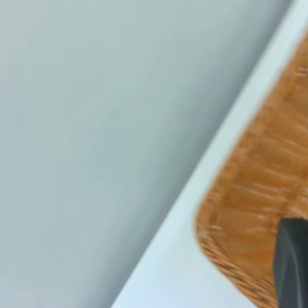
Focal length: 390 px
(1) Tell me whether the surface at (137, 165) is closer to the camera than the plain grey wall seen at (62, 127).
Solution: no
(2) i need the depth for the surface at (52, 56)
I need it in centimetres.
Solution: The surface at (52, 56) sits about 54.9 centimetres away.
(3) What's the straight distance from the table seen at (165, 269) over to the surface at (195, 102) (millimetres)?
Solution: Somewhere around 303 millimetres.
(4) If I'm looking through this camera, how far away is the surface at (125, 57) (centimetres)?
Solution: About 61.4 centimetres.
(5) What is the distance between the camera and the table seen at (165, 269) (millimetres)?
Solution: The depth is 668 millimetres.
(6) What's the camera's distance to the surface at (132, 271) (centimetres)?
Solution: Roughly 75.1 centimetres from the viewpoint.
